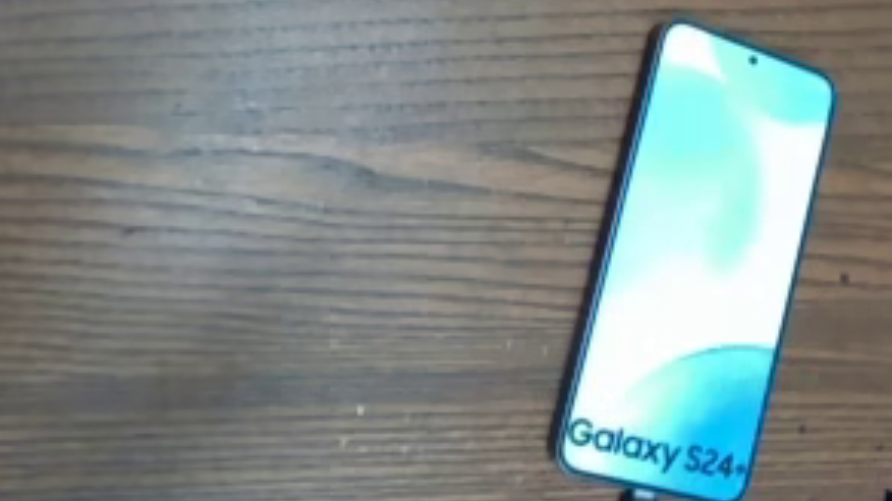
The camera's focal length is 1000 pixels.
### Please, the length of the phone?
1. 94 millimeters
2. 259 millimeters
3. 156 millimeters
3.

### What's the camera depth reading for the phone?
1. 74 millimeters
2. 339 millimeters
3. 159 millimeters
2.

